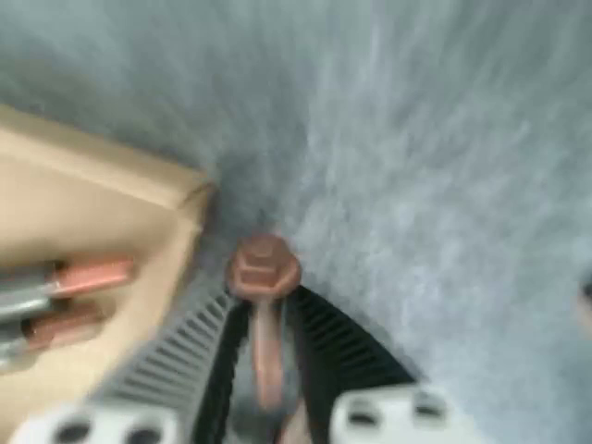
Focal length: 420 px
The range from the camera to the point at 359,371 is 3 in.
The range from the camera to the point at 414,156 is 5 in.
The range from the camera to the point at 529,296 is 5 in.
